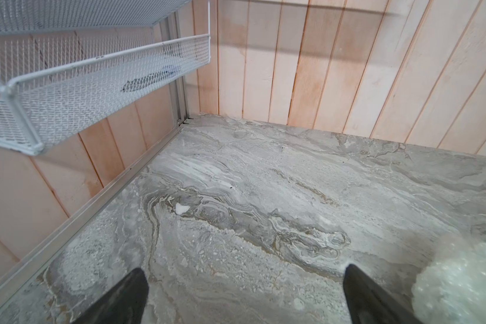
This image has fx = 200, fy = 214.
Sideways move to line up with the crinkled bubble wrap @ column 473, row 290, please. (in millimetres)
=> 175 millimetres to the right
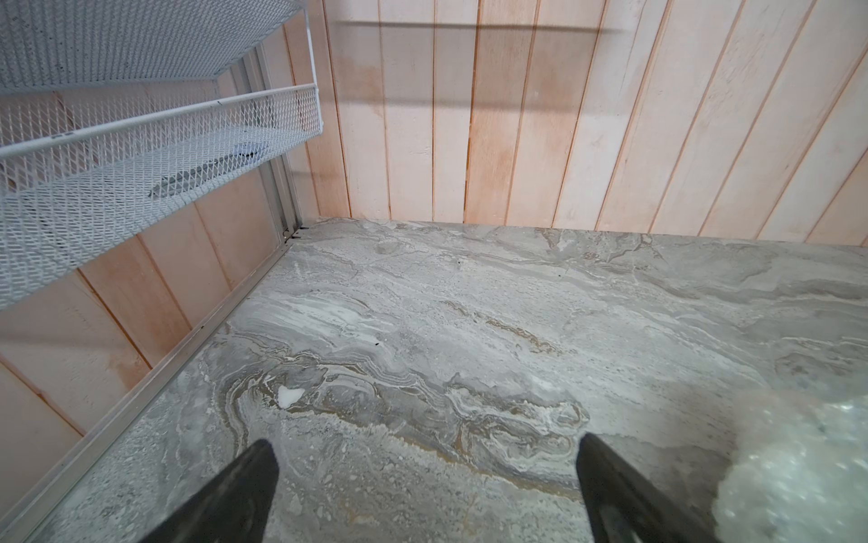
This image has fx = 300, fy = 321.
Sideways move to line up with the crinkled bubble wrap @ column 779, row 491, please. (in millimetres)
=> 152 millimetres to the right
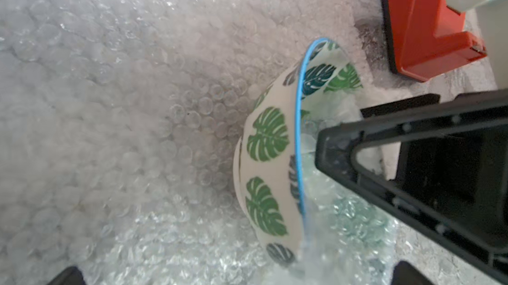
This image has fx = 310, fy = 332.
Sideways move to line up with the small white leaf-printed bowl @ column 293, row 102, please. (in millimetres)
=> 22 millimetres to the right
